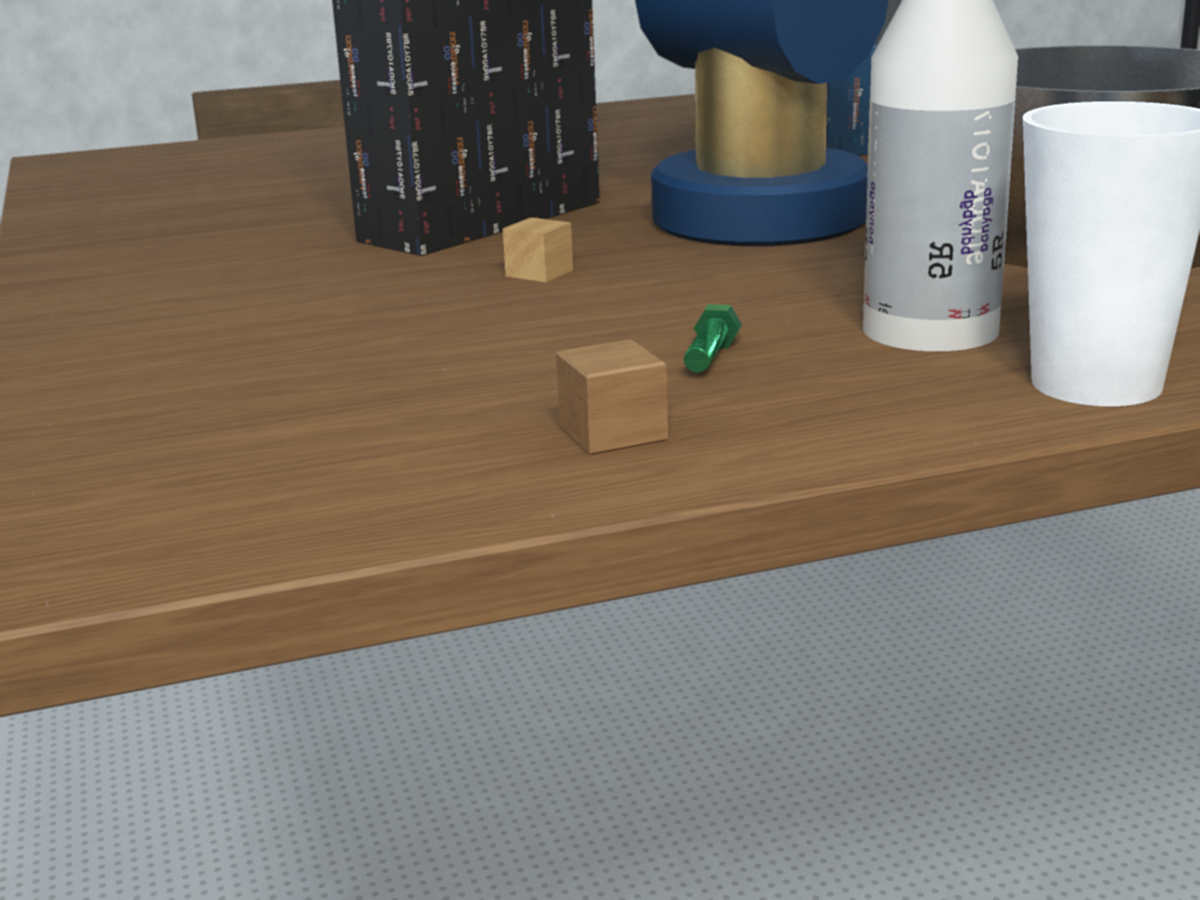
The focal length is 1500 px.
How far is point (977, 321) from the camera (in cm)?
68.6
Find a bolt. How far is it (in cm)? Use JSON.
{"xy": [711, 336], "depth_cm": 67.4}
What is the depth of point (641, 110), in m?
1.30
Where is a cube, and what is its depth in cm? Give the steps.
Location: (538, 249)
Edges: (504, 251), (571, 248)
Span in pixels = √((571 − 504)² + (251 − 248)²) = 67 px
True span ≈ 3.7 cm
Distance = focal length × true span / span in pixels = 1500 × 3.7 / 67 = 82.8 cm
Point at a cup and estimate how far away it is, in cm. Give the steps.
Location: (1108, 244)
Edges: (1111, 102), (1111, 405)
Span in pixels = 405 − 102 = 303 px
True span ≈ 12.9 cm
Distance = focal length × true span / span in pixels = 1500 × 12.9 / 303 = 63.9 cm
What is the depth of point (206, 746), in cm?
172.5
